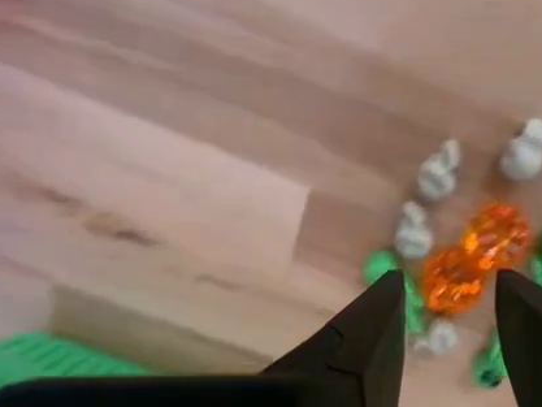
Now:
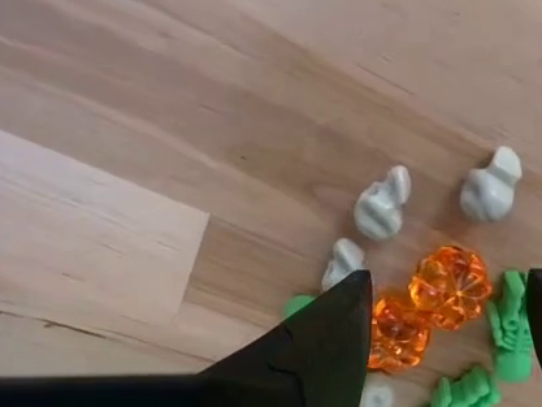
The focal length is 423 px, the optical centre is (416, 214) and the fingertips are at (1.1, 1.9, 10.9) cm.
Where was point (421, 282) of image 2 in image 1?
[473, 235]
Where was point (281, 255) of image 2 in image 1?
[363, 218]
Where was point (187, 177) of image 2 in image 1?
[292, 158]
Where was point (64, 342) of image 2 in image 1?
[210, 294]
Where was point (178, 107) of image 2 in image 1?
[287, 107]
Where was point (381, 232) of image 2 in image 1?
[438, 194]
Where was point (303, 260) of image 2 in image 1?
[379, 221]
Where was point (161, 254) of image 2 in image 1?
[276, 221]
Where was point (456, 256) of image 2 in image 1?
[500, 213]
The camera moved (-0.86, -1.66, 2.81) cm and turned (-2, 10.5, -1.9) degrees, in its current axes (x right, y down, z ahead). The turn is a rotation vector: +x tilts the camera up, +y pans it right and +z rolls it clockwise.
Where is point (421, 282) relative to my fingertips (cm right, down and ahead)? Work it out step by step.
Same point in image 1: (473, 235)
Lens distortion: small
Corrected for the turn = (473, 235) rotated by (2, -10.5, 1.9) degrees = (395, 221)
Disparity in y = 221 - 282 = -61 px
Pixels from centre = 221 - 214 = 7 px
Depth = (focal length * move down - pixels from centre * move ahead) / disparity = (423 * (-1.66) - 7 * 2.81) / (-61) = (-702.18 - 19.67) / (-61) = -721.85 / (-61) = 11.8 cm
Right of the camera = (x - centre x) * depth / focal length = (421 - 416) * 11.8 / 423 = 0.1 cm
Down from the camera = (y - centre y) * depth / focal length = (282 - 214) * 11.8 / 423 = 1.9 cm
From the fingertips = (right, down, depth) - fingertips = (0.1, 1.9, 11.8) - (1.1, 1.9, 10.9) = (-1.0, 0.0, 0.9) cm
Between the fingers? maybe
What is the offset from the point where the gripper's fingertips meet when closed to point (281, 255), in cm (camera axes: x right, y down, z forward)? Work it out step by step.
Same point in image 1: (363, 218)
Lens distortion: small
Corrected for the turn = (363, 218) rotated by (2, -10.5, 1.9) degrees = (282, 200)
Disparity in y = 200 - 255 = -55 px
Pixels from centre = 200 - 214 = -14 px
Depth = (focal length * move down - pixels from centre * move ahead) / disparity = (423 * (-1.66) - (-14) * 2.81) / (-55) = (-702.18 - (-39.34)) / (-55) = -662.84 / (-55) = 12.1 cm
Right of the camera = (x - centre x) * depth / focal length = (281 - 416) * 12.1 / 423 = -3.9 cm
Down from the camera = (y - centre y) * depth / focal length = (255 - 214) * 12.1 / 423 = 1.2 cm
From the fingertips = (right, down, depth) - fingertips = (-3.9, 1.2, 12.1) - (1.1, 1.9, 10.9) = (-5.0, -0.7, 1.2) cm
Between the fingers? maybe
